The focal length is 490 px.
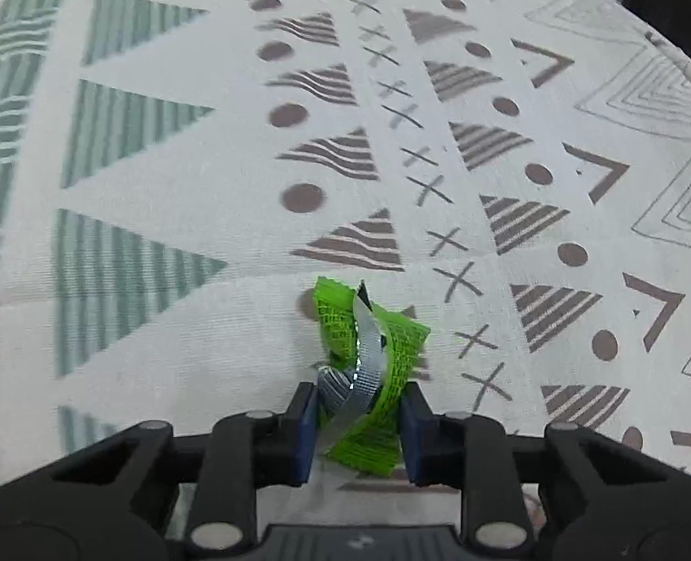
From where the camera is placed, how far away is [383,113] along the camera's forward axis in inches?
8.93

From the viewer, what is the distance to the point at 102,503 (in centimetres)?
6.3

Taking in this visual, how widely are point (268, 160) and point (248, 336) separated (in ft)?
0.257

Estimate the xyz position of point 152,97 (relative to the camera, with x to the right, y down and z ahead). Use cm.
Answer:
(-9.3, -8.8, 20.9)

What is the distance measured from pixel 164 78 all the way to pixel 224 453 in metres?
0.198

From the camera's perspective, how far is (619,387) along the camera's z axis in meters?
0.187

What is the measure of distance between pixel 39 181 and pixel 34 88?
2.61 inches

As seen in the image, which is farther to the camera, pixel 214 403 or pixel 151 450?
pixel 214 403

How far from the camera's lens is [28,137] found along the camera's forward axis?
19.1 cm

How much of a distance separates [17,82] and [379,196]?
0.206 m

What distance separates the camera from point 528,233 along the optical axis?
21.2 cm

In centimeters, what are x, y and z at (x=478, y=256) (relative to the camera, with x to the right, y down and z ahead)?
(5.7, -1.0, 20.4)

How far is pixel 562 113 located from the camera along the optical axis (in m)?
0.249

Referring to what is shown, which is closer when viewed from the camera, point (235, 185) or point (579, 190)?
point (235, 185)

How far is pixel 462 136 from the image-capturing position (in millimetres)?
229

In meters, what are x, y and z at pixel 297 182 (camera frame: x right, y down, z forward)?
(-0.021, -0.041, 0.203)

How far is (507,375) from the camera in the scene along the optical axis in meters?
0.185

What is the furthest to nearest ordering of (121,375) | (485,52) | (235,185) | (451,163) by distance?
(485,52) → (451,163) → (235,185) → (121,375)

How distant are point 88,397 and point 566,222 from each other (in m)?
0.221

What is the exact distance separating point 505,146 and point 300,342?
144 millimetres

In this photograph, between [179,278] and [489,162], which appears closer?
[179,278]

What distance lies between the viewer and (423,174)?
8.51 inches

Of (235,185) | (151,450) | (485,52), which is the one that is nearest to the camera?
(151,450)
